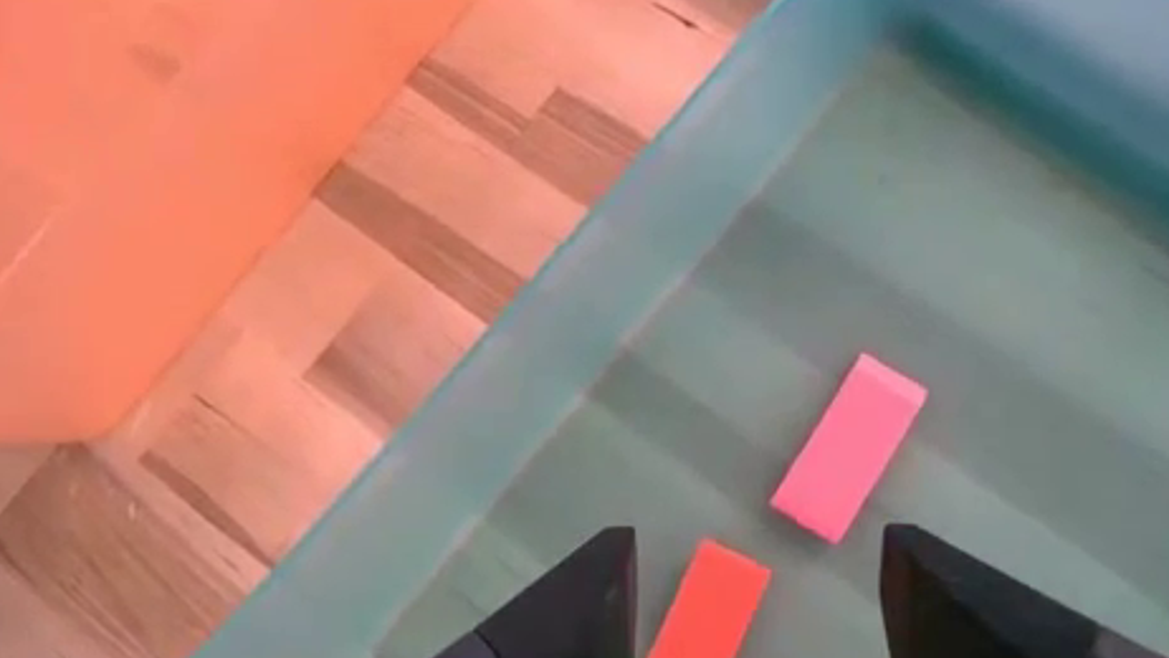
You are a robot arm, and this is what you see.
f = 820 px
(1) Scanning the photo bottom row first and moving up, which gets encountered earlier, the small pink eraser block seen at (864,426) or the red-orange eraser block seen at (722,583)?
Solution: the red-orange eraser block
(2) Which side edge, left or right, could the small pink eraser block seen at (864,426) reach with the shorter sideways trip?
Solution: right
